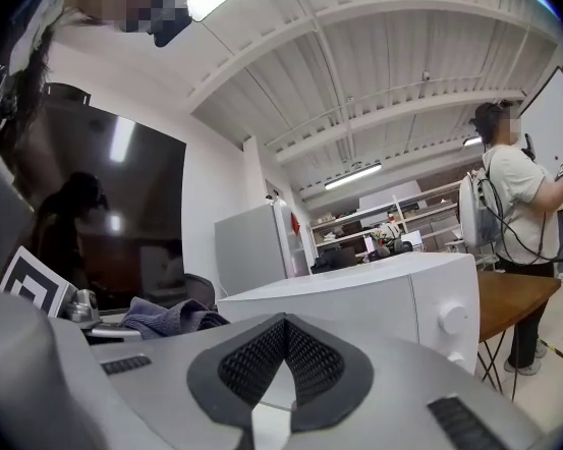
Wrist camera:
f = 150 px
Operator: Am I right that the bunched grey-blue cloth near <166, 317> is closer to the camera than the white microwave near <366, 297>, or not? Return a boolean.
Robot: True
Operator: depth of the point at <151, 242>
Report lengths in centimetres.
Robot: 43.1 centimetres
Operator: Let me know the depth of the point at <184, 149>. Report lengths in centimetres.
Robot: 63.5 centimetres
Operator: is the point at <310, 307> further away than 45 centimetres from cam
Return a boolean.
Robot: False
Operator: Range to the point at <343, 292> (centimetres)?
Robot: 19.2 centimetres
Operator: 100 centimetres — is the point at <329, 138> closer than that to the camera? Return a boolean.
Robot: False
